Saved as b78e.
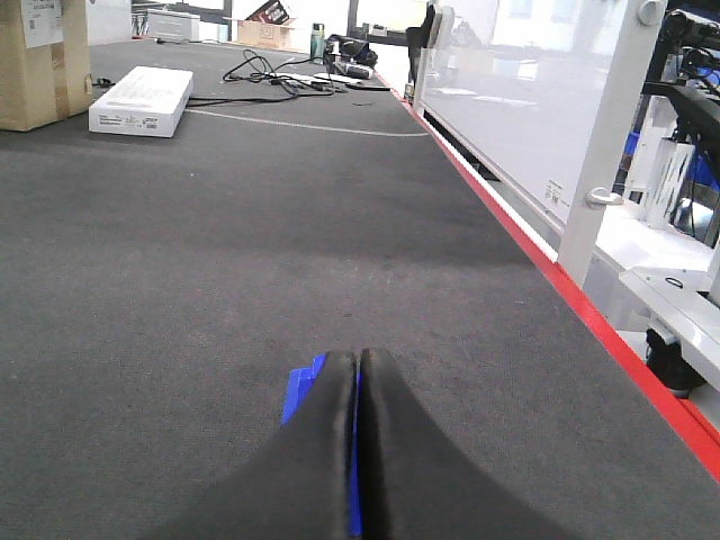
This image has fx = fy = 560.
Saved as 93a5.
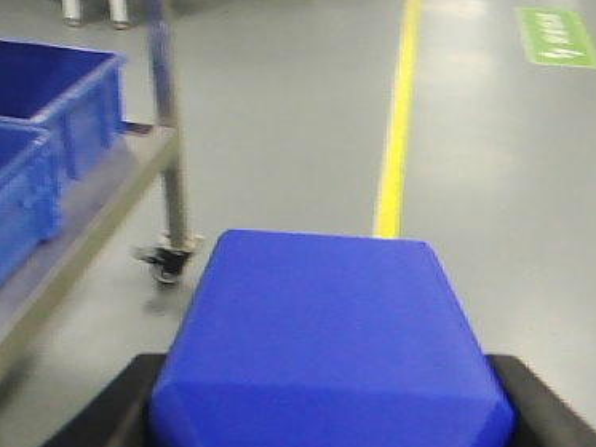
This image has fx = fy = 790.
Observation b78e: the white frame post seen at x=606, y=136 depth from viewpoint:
62.4 cm
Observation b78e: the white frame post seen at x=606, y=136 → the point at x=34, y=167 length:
74.9 cm
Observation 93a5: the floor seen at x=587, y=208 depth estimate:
211.0 cm
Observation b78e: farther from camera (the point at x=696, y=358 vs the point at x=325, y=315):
The point at x=696, y=358
